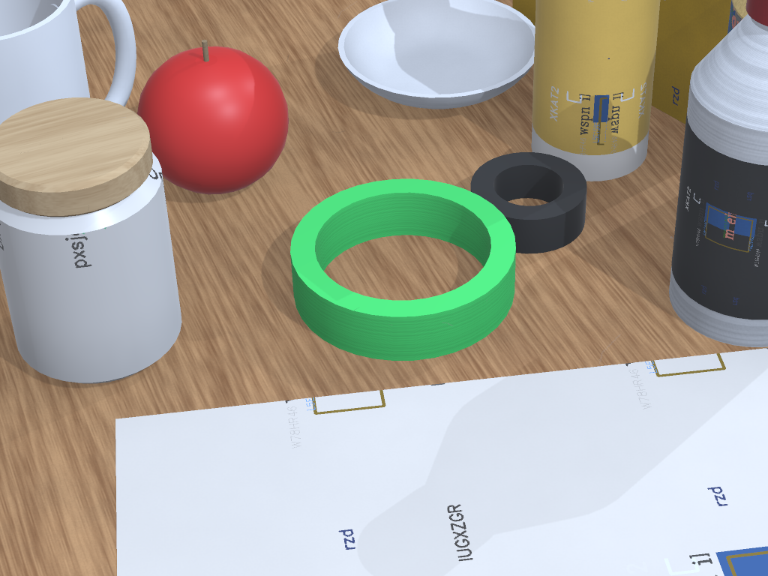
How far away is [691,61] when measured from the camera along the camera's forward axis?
81.4 centimetres

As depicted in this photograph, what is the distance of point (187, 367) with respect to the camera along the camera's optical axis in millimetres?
708

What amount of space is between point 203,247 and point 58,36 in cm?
11.7

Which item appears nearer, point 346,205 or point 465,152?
point 346,205

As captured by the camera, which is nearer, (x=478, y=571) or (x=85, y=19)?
(x=478, y=571)

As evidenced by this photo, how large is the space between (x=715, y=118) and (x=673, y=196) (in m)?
0.142

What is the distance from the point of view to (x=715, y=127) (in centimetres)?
65.4

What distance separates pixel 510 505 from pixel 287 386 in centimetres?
11.2

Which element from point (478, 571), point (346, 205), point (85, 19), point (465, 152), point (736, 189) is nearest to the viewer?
point (478, 571)

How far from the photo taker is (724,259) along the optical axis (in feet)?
2.247

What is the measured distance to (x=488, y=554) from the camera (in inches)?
24.51

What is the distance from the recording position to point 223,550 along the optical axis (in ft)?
2.060

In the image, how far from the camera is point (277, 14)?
0.932 meters

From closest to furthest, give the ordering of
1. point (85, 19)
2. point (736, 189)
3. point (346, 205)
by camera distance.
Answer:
point (736, 189) < point (346, 205) < point (85, 19)

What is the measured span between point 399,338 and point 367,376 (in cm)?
2.1

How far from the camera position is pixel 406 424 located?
0.677 m

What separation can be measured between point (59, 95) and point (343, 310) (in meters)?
0.157

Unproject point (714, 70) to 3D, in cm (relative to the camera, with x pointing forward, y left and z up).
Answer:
(65.5, -12.8, 8.4)

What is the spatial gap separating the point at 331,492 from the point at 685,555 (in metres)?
0.135

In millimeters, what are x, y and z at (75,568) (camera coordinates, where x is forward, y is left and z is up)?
(623, 114, -103)

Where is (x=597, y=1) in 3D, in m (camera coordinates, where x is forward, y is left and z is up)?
(0.742, -0.093, 0.126)

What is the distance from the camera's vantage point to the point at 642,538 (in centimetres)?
62.6

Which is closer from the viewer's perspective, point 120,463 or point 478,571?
point 478,571
